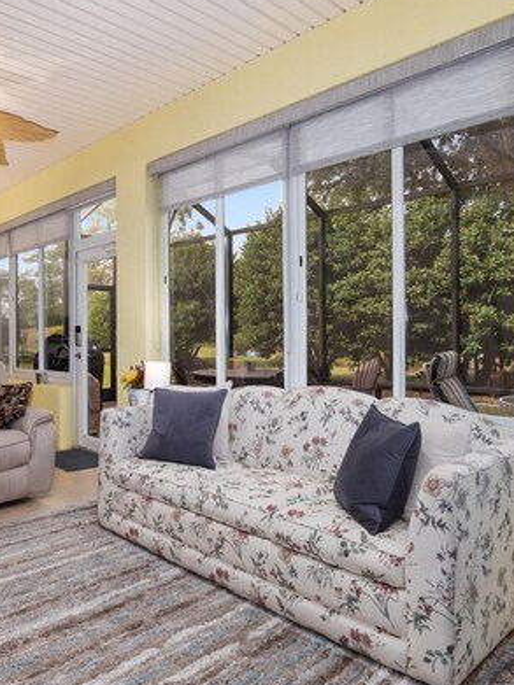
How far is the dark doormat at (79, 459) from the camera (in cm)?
514.8
